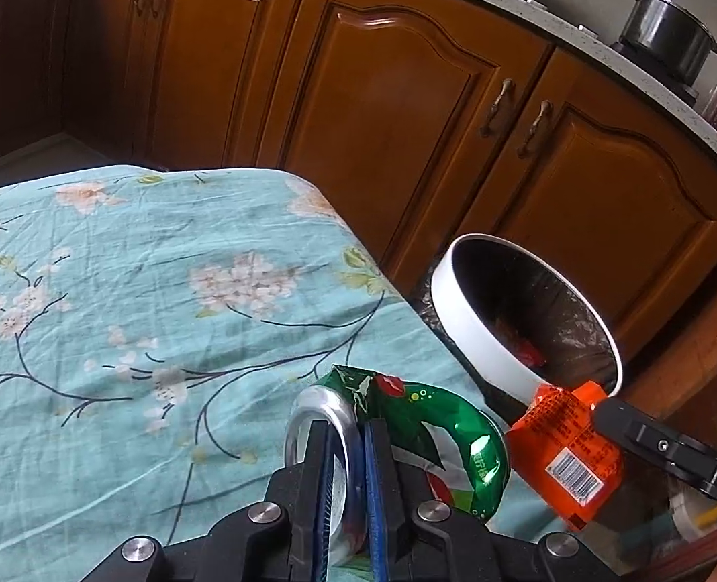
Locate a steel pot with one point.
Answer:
(668, 29)

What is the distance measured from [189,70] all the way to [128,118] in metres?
0.285

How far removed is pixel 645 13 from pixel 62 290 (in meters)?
1.074

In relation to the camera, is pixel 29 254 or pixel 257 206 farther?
pixel 257 206

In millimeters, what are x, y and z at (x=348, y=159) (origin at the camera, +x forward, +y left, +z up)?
(773, 19, 249)

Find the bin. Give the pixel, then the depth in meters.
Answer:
(483, 331), 0.286 meters

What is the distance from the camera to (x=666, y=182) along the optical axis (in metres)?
0.521

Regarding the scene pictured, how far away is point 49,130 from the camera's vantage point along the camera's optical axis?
103.4 cm

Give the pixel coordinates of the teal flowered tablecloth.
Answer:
(74, 338)

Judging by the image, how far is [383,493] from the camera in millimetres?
83

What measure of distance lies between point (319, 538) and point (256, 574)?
1.6 centimetres

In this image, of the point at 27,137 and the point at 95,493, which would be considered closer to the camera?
the point at 95,493

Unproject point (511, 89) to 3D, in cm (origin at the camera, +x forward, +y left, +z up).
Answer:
(57.4, -23.8, 31.6)

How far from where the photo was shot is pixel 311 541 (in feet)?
0.234

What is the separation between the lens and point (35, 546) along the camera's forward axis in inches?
4.86

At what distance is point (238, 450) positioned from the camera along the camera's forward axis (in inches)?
7.62

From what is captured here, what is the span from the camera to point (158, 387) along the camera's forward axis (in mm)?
206

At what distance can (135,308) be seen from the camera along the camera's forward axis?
0.242 metres

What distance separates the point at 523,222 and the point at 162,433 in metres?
0.649

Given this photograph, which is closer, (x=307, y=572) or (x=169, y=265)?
(x=307, y=572)

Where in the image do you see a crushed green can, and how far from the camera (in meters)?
[409,438], 0.125 meters
